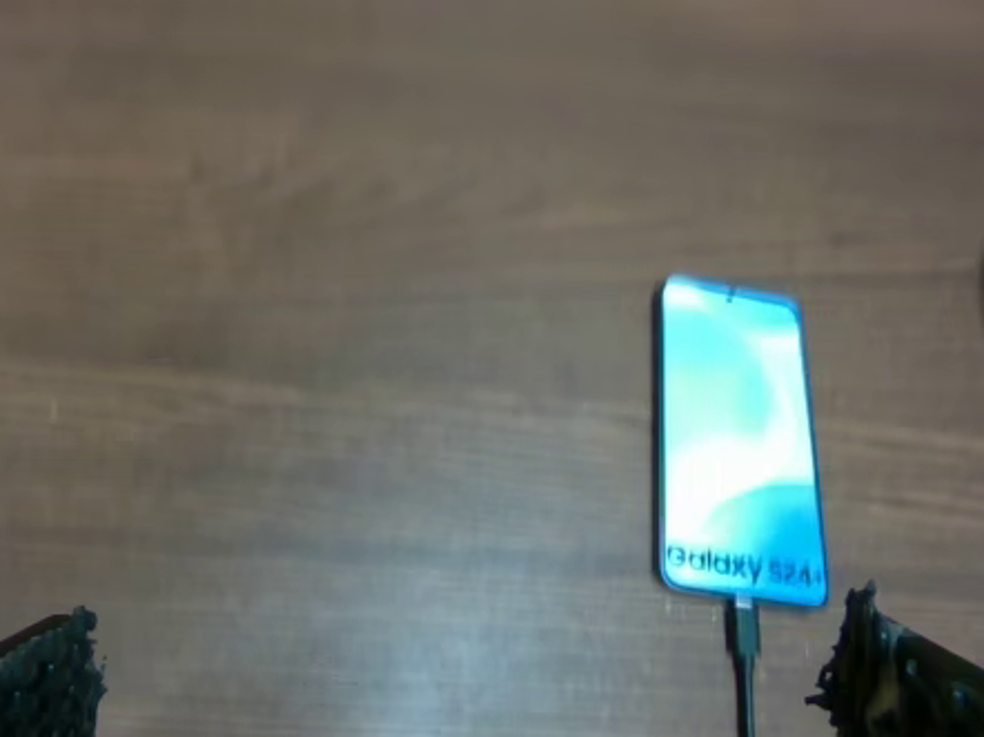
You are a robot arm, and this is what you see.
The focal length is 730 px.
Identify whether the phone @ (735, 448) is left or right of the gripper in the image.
From what I can see, right.
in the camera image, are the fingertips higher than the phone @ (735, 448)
No.
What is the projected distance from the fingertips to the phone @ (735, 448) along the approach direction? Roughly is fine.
22 centimetres from the fingertips.
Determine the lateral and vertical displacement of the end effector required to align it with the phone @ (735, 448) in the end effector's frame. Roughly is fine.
Move 14 centimetres right and 9 centimetres down.
